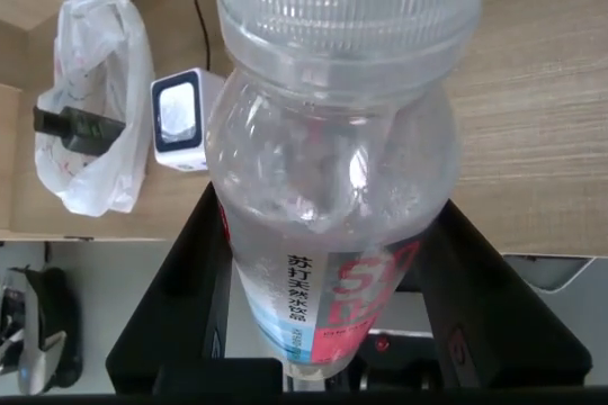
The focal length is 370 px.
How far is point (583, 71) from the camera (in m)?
0.28
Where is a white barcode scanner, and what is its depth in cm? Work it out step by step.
Location: (186, 91)
Edge pixels: (171, 166), (190, 70)
Span in the image = sqrt((190 - 171)**2 + (166 - 70)**2) = 98 px
True span ~ 11.6 cm
Distance = focal length * true span / span in the image = 370 * 11.6 / 98 = 43.8 cm
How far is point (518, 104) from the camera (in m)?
0.30
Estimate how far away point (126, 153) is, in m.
0.50
